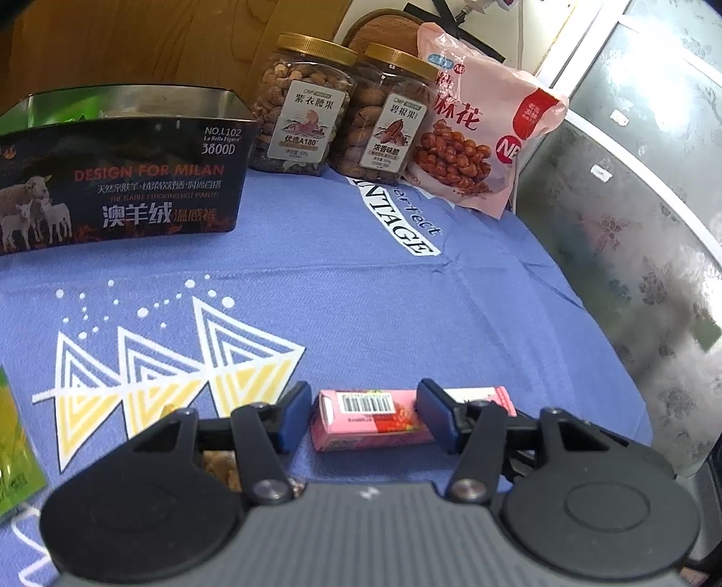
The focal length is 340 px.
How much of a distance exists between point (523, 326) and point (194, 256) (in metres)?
0.282

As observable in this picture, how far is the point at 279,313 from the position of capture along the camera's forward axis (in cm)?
19.2

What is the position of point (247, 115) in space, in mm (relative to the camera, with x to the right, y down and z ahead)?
(-84, -133, 192)

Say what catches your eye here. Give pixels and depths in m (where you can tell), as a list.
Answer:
- blue cloth [361, 279]: 0.244 m
- open black tin [121, 181]: 0.150 m
- green packet [13, 452]
- pink twist-snack bag [479, 131]: 0.381 m
- long pink candy box [369, 409]: 0.142 m
- patterned glass panel [631, 181]

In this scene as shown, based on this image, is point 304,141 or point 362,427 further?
point 304,141

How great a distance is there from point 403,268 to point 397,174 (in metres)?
0.188

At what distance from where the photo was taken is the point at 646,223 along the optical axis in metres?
0.405

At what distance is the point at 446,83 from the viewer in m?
0.354

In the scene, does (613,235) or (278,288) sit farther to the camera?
(613,235)

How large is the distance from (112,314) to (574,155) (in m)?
0.686

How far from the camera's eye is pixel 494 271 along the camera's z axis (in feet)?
1.122

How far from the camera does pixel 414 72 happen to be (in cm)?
31.0

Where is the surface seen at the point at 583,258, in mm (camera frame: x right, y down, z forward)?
(386, -93, 516)

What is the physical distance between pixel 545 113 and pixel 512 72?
0.251 feet

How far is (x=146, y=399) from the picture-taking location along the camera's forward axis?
12.3cm

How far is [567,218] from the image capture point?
52.9 centimetres

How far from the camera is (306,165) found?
34.5cm

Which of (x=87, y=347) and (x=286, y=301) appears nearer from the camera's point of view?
(x=87, y=347)
